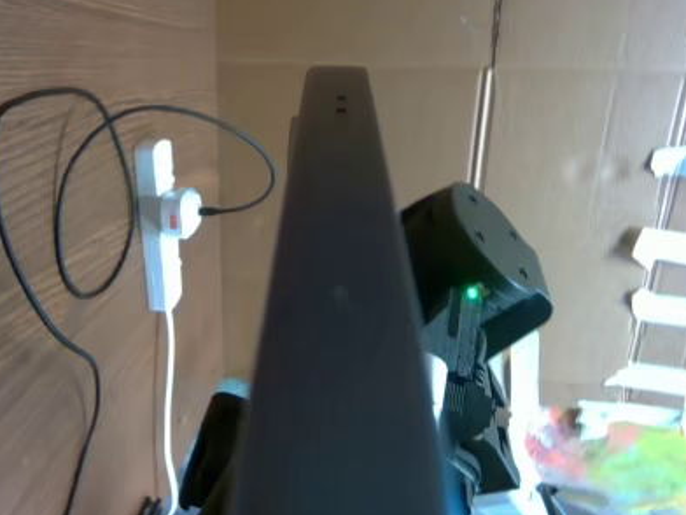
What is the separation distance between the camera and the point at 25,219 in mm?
410

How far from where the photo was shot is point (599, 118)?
92.4cm

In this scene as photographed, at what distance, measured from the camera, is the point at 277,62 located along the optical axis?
2.992ft

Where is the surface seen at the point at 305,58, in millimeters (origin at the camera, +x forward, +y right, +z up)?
(908, -63, 322)

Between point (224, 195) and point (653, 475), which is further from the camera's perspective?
point (653, 475)

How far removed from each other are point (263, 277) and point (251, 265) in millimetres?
32

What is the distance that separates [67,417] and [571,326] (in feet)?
2.794

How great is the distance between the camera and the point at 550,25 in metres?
0.882

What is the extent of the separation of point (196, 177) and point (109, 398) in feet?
1.241

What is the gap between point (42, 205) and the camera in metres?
0.430

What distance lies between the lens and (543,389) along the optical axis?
3.573 ft

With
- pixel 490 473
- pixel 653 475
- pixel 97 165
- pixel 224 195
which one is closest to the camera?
pixel 490 473

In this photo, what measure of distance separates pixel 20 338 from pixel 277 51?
0.649m

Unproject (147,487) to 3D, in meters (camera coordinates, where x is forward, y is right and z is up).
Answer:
(0.706, -0.247, -0.291)

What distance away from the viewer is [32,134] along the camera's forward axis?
41.0 centimetres

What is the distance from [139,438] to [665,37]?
3.076 feet

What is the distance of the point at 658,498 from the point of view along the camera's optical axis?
1160 mm

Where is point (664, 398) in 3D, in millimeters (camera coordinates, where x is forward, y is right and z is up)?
(1086, 578, -254)

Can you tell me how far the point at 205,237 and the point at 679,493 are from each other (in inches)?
40.17

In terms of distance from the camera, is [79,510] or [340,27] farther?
[340,27]

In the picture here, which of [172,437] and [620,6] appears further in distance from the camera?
[620,6]

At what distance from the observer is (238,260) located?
1020 millimetres

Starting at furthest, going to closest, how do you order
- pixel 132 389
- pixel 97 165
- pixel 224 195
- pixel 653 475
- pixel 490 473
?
pixel 653 475, pixel 224 195, pixel 132 389, pixel 97 165, pixel 490 473
